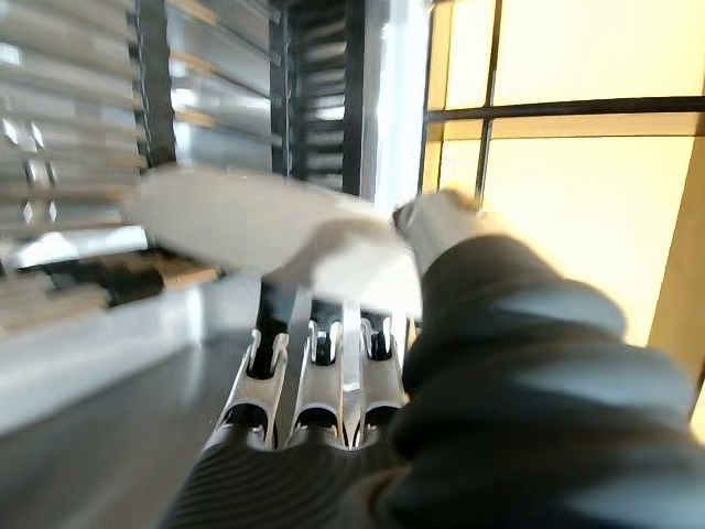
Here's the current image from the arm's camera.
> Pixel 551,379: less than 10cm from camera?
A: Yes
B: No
A: Yes
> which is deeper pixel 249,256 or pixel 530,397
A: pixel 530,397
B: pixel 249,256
B: pixel 249,256
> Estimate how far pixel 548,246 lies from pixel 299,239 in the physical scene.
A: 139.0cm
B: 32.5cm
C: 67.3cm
B: 32.5cm
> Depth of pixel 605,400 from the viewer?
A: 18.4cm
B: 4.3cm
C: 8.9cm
B: 4.3cm
